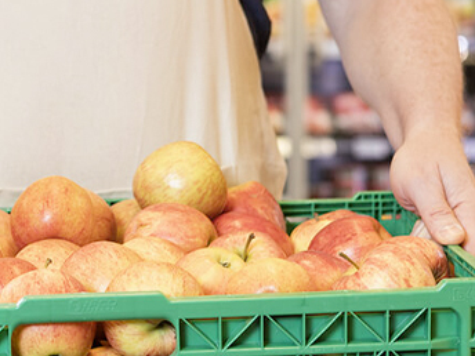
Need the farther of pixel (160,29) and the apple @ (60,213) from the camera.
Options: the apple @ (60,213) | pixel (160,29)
pixel (160,29)
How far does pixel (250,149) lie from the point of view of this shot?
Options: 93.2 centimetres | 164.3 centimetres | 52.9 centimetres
164.3 centimetres
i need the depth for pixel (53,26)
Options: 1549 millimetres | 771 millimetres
1549 millimetres
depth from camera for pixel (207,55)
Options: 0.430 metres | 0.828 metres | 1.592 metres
1.592 metres
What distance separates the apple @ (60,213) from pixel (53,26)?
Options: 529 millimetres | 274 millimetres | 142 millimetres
274 millimetres
